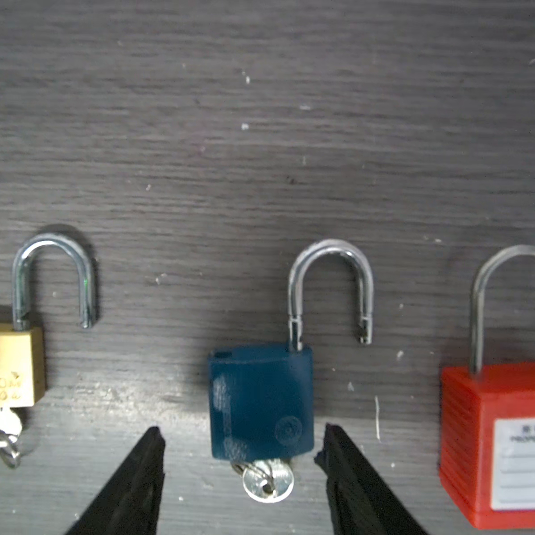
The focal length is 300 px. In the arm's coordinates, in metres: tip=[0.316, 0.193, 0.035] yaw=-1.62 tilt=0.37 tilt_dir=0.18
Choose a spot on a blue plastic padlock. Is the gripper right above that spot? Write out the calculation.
Blue plastic padlock: pixel (262, 417)
Spot straight below the gripper: (244, 425)
Gap right in the picture: about 0.006 m
Gap up in the picture: about 0.003 m
Picture right, in the arm's axes = (cos(yaw), sin(yaw)) = (cos(-1.62), sin(-1.62)) = (-0.049, -0.999)
Picture up, in the arm's axes = (-sin(yaw), cos(yaw)) = (0.999, -0.049)
Move = gap right * picture right + gap up * picture up = 0.006 * (-0.049, -0.999) + 0.003 * (0.999, -0.049) = (0.003, -0.006) m
New position = tip + move = (0.316, 0.193) + (0.003, -0.006) = (0.319, 0.187) m
Length of the move = sqrt(0.003^2 + (-0.006)^2) = 0.007 m
Lined up (within 0.02 m)? 0.007 < 0.02, so yes
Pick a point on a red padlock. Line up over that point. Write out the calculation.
Red padlock: pixel (521, 413)
Spot straight below the gripper: (244, 425)
Gap right in the picture: about 0.088 m
Gap up in the picture: about 0.008 m
Picture right, in the arm's axes = (cos(yaw), sin(yaw)) = (cos(-1.62), sin(-1.62)) = (-0.049, -0.999)
Picture up, in the arm's axes = (-sin(yaw), cos(yaw)) = (0.999, -0.049)
Move = gap right * picture right + gap up * picture up = 0.088 * (-0.049, -0.999) + 0.008 * (0.999, -0.049) = (0.004, -0.088) m
New position = tip + move = (0.316, 0.193) + (0.004, -0.088) = (0.320, 0.105) m
Length of the move = sqrt(0.004^2 + (-0.088)^2) = 0.088 m
Already lined up (within 0.02 m)? 0.088 >= 0.02, so no
